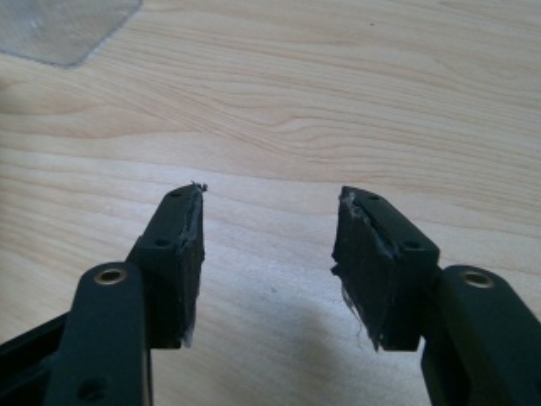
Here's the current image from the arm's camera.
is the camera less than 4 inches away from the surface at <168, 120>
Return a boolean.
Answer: False
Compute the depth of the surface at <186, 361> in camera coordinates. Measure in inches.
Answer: ~4.6 inches
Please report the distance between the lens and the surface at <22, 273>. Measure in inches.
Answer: ~5.1 inches
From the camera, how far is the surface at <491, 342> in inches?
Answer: ~2.2 inches
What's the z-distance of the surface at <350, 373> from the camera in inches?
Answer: ~4.7 inches
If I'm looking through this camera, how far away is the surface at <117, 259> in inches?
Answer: ~5.3 inches
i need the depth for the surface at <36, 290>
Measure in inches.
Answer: ~5.0 inches
